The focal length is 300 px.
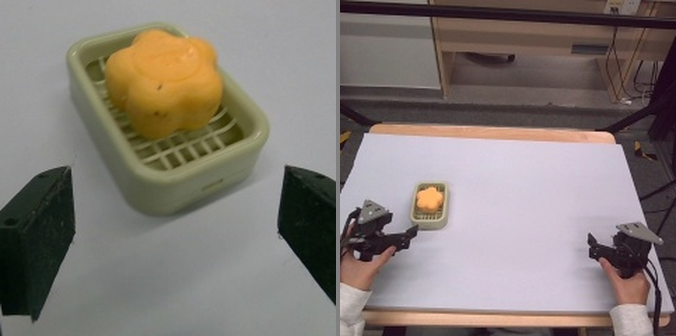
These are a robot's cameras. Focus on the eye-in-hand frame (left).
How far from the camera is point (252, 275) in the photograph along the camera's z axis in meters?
0.153

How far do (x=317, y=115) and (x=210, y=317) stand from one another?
0.524 ft

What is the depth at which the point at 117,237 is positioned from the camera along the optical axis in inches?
6.08

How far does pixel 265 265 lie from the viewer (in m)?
0.157

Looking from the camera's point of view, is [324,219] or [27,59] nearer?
[324,219]

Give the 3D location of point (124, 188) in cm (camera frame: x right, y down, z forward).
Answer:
(-2.4, 1.1, 16.2)

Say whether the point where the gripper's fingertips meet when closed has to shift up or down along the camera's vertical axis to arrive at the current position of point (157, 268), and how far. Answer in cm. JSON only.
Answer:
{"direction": "down", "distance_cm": 4.3}

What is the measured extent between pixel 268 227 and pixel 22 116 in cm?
16.4

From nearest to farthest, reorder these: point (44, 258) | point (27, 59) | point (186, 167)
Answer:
point (44, 258), point (186, 167), point (27, 59)

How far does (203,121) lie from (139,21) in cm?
15.3

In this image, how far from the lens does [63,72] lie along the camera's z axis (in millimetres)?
220

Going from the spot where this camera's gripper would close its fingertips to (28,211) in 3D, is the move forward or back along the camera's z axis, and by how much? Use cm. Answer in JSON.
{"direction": "back", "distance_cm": 4.5}

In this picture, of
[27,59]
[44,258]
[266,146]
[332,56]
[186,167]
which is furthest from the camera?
[332,56]

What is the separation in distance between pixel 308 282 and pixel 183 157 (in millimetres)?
88

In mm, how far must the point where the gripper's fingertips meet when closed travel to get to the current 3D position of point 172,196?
42

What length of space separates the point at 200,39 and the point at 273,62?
0.107 metres

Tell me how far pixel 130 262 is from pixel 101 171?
0.056 meters

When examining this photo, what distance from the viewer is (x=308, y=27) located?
0.291 m

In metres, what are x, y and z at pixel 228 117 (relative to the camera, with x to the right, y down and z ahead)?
(0.036, -0.030, 0.185)

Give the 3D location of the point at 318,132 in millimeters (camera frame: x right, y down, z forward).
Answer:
(102, -24, 215)

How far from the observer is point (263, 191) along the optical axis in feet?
0.596

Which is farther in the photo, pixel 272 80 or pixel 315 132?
pixel 272 80

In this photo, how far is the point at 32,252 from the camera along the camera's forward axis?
6.6 centimetres

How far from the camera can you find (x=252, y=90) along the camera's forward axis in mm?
232

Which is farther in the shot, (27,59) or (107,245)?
(27,59)

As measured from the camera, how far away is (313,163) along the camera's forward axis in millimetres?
199

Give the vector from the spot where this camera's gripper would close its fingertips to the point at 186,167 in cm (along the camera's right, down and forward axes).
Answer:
(0.8, -0.7, 3.6)
